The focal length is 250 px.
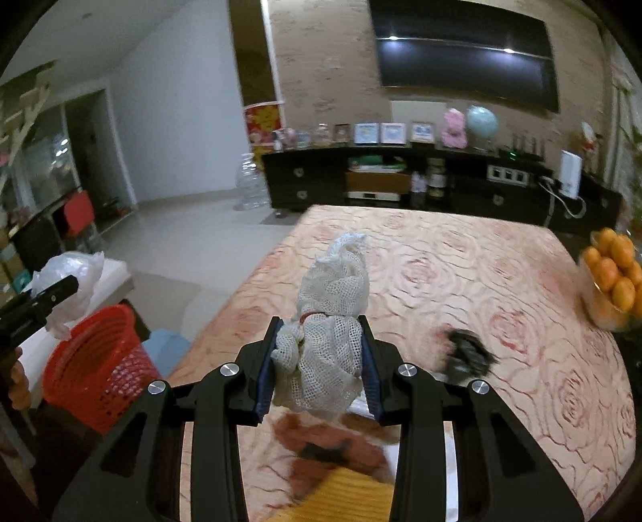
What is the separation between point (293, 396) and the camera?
0.100 m

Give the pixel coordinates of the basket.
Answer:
[96, 366]

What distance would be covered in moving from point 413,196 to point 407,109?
595 mm

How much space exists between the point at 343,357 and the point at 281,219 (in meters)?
1.559

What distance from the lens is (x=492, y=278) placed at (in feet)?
1.086

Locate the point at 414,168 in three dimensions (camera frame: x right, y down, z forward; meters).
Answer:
(0.562, -0.562, 1.305)

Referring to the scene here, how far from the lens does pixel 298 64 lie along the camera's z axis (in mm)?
1340

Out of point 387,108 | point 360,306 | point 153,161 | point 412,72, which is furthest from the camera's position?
point 153,161

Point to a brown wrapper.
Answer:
(329, 442)

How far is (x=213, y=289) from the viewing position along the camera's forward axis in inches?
42.75

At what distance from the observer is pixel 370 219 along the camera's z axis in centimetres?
54.7

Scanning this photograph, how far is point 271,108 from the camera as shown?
1.586 metres

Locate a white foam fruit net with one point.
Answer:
(331,341)

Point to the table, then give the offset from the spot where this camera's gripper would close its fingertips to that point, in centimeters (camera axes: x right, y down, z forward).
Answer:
(462, 281), offset (22.0, -1.0, 20.8)

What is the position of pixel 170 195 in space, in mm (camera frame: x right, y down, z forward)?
(-1811, -837, 2546)

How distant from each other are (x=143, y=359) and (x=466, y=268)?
51.3 centimetres

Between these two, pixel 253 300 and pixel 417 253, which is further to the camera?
pixel 417 253

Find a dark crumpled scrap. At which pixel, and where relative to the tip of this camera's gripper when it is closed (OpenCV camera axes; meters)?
(470, 353), offset (0.145, 0.050, 0.066)

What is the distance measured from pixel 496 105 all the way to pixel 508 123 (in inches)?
5.55

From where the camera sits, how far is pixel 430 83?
1.065 metres

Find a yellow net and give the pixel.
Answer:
[345, 498]

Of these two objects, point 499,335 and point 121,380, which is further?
point 499,335

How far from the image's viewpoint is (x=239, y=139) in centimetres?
185.6
